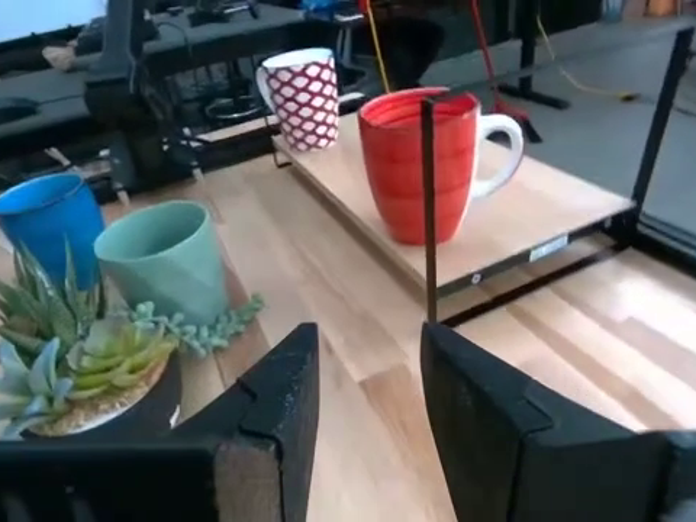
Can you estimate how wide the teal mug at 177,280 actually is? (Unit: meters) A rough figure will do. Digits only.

0.08

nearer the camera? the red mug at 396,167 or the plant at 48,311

plant

